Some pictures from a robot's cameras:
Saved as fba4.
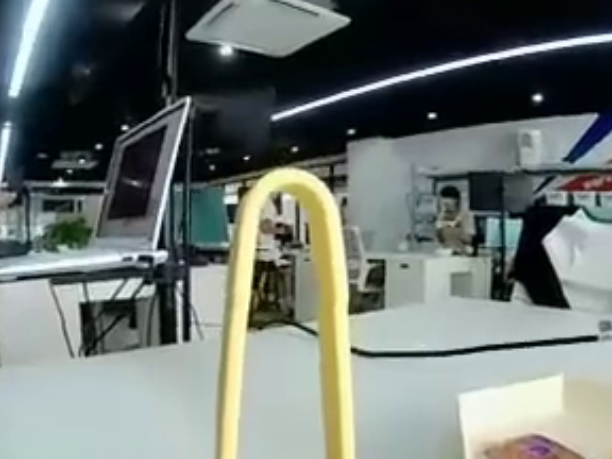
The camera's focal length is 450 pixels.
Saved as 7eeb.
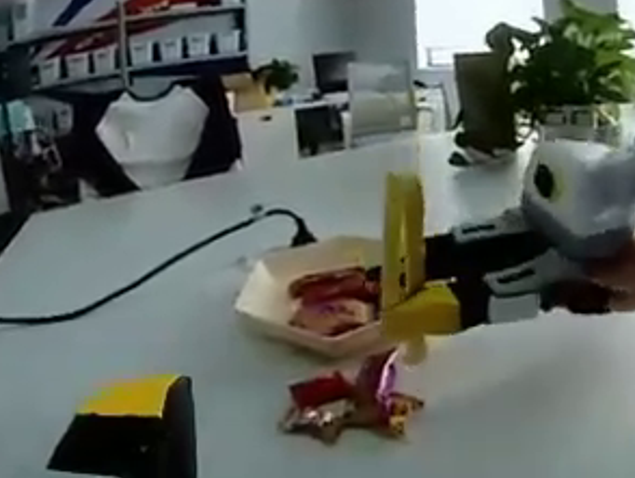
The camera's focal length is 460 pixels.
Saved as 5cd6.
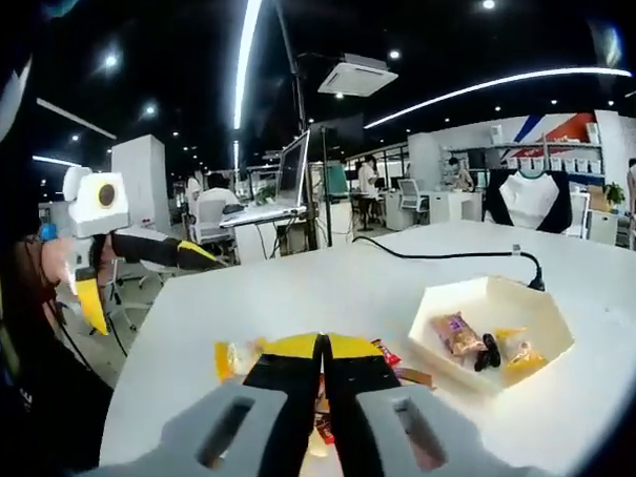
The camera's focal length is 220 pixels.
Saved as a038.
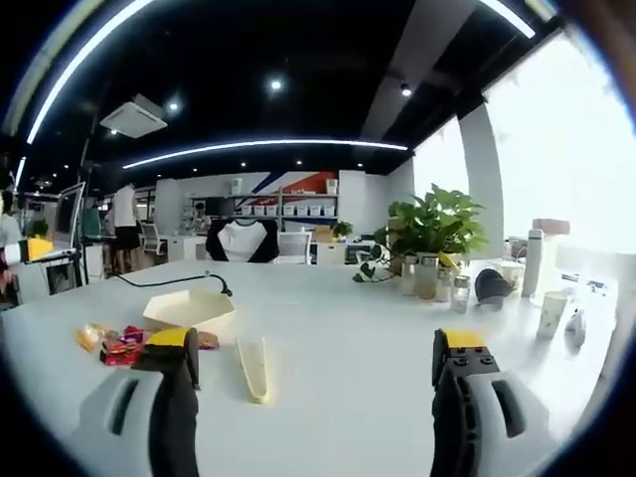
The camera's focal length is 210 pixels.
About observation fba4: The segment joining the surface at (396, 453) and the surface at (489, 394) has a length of 0.08 m.
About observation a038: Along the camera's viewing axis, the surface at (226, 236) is 1.23 m out.
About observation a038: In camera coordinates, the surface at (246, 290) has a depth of 0.63 m.
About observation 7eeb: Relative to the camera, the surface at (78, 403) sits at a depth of 0.35 m.
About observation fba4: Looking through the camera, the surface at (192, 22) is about 3.22 m away.
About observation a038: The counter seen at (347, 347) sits 0.31 m from the camera.
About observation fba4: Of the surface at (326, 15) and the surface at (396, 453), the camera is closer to the surface at (396, 453).
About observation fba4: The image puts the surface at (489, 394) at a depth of 0.29 m.
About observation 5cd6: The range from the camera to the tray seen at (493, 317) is 0.21 m.
